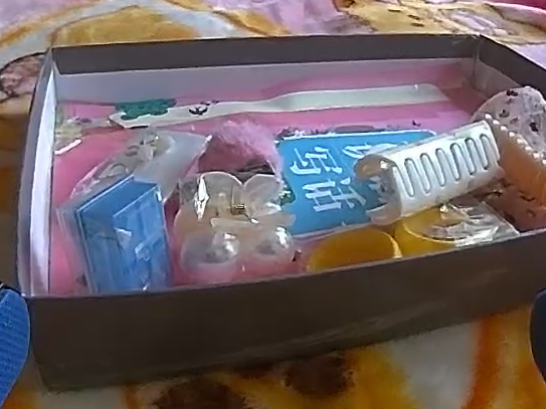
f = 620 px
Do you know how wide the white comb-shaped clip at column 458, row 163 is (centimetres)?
approx. 2.6 cm
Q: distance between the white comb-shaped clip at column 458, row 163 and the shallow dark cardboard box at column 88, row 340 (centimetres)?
approx. 15.9 cm
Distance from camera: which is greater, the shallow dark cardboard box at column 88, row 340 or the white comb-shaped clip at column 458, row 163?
the white comb-shaped clip
